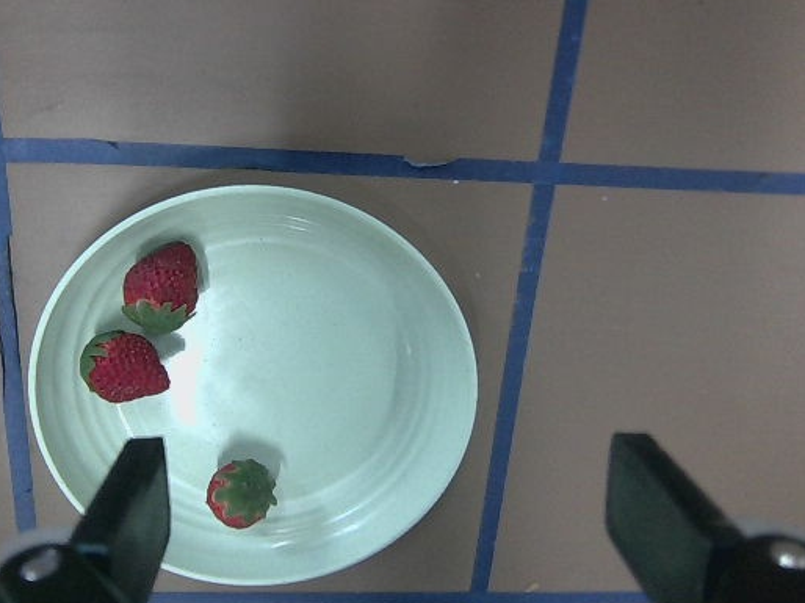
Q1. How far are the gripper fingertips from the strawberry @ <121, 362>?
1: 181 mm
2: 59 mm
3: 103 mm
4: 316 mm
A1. 1

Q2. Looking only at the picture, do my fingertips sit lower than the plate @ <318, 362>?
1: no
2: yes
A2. 2

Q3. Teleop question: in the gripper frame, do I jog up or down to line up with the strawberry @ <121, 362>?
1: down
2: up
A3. 1

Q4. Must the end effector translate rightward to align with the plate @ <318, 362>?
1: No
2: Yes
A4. 1

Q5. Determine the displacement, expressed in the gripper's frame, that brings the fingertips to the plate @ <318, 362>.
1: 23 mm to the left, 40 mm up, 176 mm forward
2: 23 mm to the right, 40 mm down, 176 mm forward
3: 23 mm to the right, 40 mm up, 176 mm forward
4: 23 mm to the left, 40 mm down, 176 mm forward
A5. 4

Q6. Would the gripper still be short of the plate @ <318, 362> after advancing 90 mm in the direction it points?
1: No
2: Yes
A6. 2

